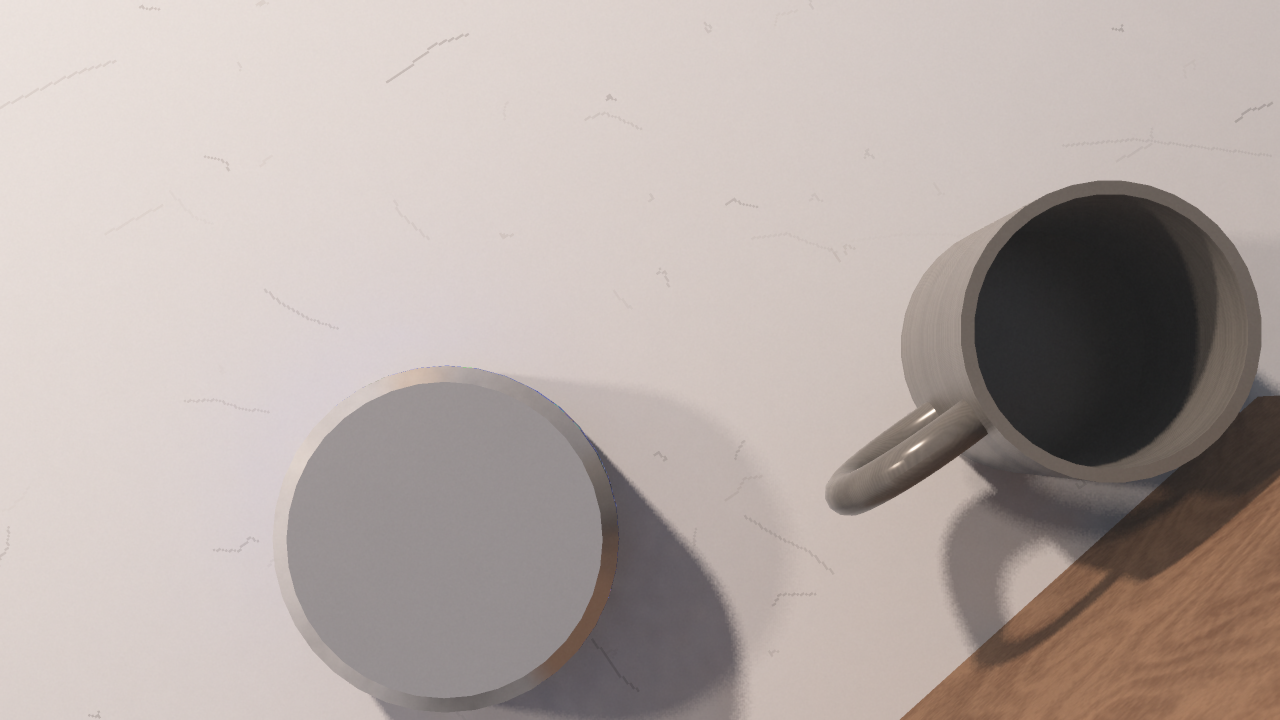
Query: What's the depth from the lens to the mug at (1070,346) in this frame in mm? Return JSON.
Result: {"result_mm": 545}
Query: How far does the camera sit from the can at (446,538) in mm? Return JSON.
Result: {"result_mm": 510}
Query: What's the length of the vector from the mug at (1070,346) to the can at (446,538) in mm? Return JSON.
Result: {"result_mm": 170}
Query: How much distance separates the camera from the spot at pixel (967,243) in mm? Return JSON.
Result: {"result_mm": 501}
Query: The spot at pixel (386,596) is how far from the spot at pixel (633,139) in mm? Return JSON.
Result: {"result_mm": 136}
